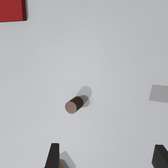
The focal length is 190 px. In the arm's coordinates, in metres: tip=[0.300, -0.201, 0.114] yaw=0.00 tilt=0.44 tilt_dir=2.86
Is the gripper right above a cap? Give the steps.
Cap: pixel (74, 105)
Where the gripper would land: (130, 105)
Gap right in the image: about -0.062 m
Gap up in the image: about -0.003 m
Image right, in the arm's axes = (cos(yaw), sin(yaw)) = (cos(0.00), sin(0.00)) = (1.000, 0.000)
Image up, in the arm's axes = (-sin(yaw), cos(yaw)) = (0.000, 1.000)
Move = gap right * image right + gap up * image up = -0.062 * (1.000, 0.000) + (-0.003) * (0.000, 1.000) = (-0.062, -0.003) m
New position = tip + move = (0.300, -0.201) + (-0.062, -0.003) = (0.238, -0.204) m
Length of the move = sqrt((-0.062)^2 + (-0.003)^2) = 0.062 m
Lined up (within 0.02 m)? 0.062 >= 0.02, so no
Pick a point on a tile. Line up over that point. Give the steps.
Tile: pixel (8, 10)
Where the gripper would land: (130, 105)
Gap right in the image: about -0.166 m
Gap up in the image: about 0.108 m
Image right, in the arm's axes = (cos(yaw), sin(yaw)) = (cos(0.00), sin(0.00)) = (1.000, 0.000)
Image up, in the arm's axes = (-sin(yaw), cos(yaw)) = (0.000, 1.000)
Move = gap right * image right + gap up * image up = -0.166 * (1.000, 0.000) + 0.108 * (0.000, 1.000) = (-0.166, 0.108) m
New position = tip + move = (0.300, -0.201) + (-0.166, 0.108) = (0.134, -0.093) m
Length of the move = sqrt((-0.166)^2 + 0.108^2) = 0.198 m
Lined up already (within 0.02 m)? 0.198 >= 0.02, so no
